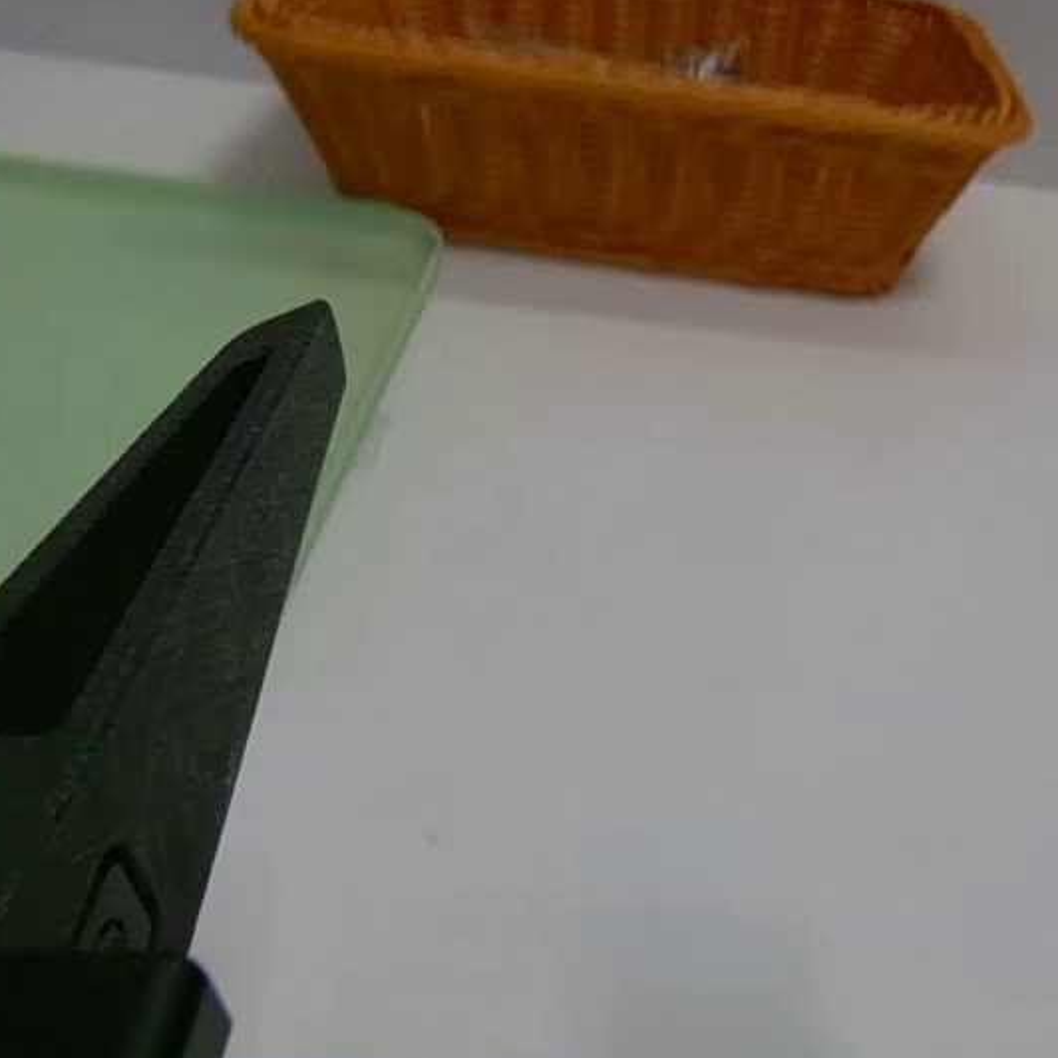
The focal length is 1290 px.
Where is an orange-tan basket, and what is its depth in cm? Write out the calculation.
Position in the image: (474, 54)
Edges: (263, 56), (983, 161)
Apparent span = √((983 − 263)² + (161 − 56)²) = 728 px
True span ≈ 25.6 cm
Depth = focal length × true span ÷ apparent span = 1290 × 25.6 ÷ 728 = 45.4 cm
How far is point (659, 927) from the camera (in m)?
0.257
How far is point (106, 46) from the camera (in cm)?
63.7
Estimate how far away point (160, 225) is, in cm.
48.0
